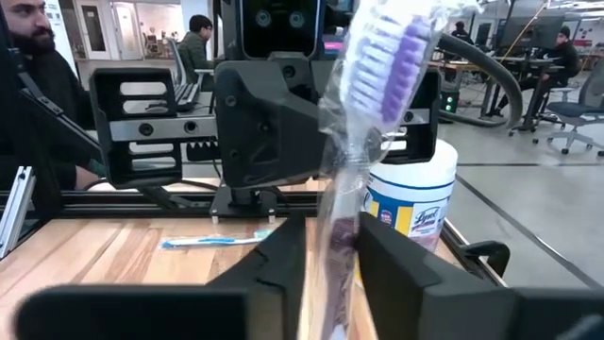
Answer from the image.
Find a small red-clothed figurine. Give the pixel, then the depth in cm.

Not in this picture.

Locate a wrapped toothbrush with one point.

column 377, row 57

